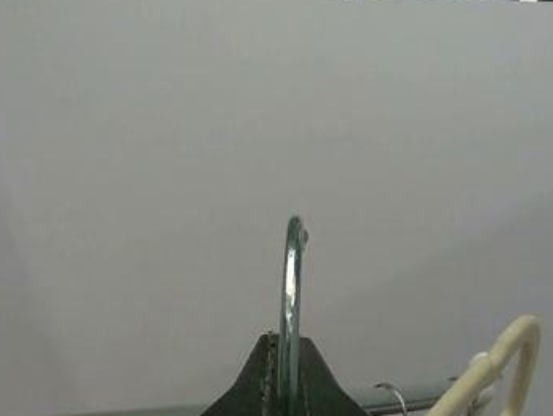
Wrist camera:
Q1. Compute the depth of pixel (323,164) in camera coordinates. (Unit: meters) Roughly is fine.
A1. Approximately 0.74 meters.

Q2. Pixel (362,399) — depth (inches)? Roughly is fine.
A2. Approximately 16 inches.

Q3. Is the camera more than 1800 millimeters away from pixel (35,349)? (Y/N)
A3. N.

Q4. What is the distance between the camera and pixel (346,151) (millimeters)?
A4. Approximately 726 millimeters.

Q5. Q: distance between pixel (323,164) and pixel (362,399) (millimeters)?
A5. Approximately 371 millimeters.

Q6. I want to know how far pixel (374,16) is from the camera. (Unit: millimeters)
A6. Approximately 722 millimeters.

